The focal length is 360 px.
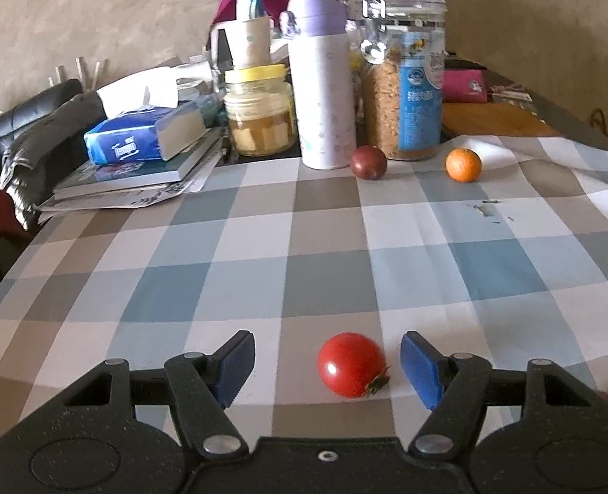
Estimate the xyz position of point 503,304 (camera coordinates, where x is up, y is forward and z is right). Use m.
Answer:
(-0.038, 0.214, 0.133)

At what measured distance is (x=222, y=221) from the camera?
1.112 feet

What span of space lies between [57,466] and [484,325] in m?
0.226

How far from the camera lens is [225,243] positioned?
1.014 ft

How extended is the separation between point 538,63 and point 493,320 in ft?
5.311

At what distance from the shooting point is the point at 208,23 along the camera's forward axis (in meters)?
1.248

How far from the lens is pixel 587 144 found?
1.351ft

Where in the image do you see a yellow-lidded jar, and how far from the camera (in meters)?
(258, 110), 0.412 meters

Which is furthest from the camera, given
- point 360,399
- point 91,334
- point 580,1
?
point 580,1

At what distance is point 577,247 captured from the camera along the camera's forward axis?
244 mm

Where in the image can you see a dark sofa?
(6, 119)

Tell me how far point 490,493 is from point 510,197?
33.6cm

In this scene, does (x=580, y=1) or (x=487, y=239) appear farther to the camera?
(x=580, y=1)

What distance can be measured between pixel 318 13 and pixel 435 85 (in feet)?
0.477

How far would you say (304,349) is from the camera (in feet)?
0.692

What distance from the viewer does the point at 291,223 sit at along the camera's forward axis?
1.051ft

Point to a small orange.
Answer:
[462,163]

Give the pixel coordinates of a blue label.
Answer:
(403, 84)

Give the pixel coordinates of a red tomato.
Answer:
(350, 363)

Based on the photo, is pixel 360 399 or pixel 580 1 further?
pixel 580 1

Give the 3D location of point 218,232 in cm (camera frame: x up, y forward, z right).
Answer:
(1.3, 32.4, -7.9)

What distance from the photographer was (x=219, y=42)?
70.1 cm
